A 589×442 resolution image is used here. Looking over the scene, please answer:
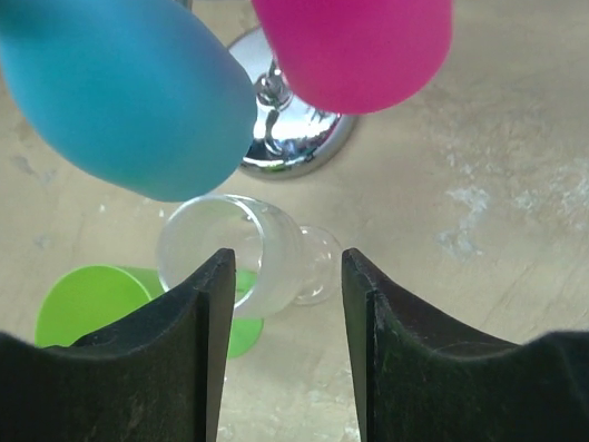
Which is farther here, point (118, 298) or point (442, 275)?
point (442, 275)

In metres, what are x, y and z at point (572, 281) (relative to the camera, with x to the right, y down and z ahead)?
(0.204, 0.044, 0.319)

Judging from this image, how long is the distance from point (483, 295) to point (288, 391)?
0.176 meters

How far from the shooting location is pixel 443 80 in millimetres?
364

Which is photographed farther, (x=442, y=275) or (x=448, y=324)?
(x=442, y=275)

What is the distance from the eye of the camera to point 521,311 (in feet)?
1.072

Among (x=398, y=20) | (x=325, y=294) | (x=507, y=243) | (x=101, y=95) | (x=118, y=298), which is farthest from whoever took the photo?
(x=325, y=294)

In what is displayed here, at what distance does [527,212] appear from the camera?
0.334m

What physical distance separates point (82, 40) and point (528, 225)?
12.68 inches

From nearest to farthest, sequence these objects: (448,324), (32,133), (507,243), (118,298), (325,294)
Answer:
(448,324), (118,298), (507,243), (325,294), (32,133)

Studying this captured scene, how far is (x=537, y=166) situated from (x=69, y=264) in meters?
0.444

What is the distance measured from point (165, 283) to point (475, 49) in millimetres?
312

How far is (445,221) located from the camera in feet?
1.149

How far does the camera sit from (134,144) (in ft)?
0.497

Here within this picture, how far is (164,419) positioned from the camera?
73mm

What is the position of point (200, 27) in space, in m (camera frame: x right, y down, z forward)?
(-0.035, -0.073, 0.162)

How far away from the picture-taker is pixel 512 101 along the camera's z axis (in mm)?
347

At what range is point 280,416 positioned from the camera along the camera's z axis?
369 mm

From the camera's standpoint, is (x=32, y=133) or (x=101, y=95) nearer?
(x=101, y=95)

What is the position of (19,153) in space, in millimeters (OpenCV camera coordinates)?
(-313, -77, 489)

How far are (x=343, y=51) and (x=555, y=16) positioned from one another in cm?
27.4

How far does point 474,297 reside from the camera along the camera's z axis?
33.7 cm

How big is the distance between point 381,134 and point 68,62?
0.286m
